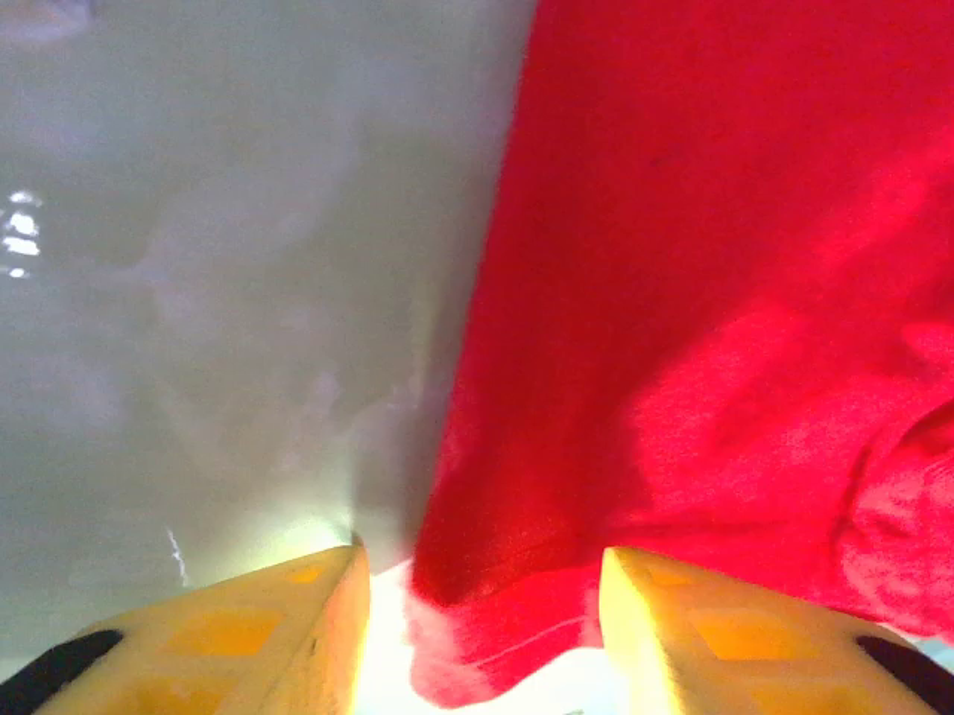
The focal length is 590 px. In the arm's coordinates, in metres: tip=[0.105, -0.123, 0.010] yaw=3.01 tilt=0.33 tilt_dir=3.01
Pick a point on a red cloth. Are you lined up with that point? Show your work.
Red cloth: pixel (704, 373)
Going straight down, the gripper lands at: (483, 540)
Offset right in the image ≈ 0.035 m
Offset up in the image ≈ 0.027 m
Image right, in the arm's axes = (cos(yaw), sin(yaw)) = (cos(3.01), sin(3.01)) = (-0.991, 0.131)
Image up, in the arm's axes = (-sin(yaw), cos(yaw)) = (-0.131, -0.991)
Move = offset right × image right + offset up × image up = 0.035 × (-0.991, 0.131) + 0.027 × (-0.131, -0.991) = (-0.038, -0.022) m
Target = tip + move = (0.105, -0.123) + (-0.038, -0.022) = (0.067, -0.145) m
Distance to move = √((-0.038)² + (-0.022)²) = 0.044 m
Lined up (within 0.02 m)? 0.044 ≥ 0.02, so no
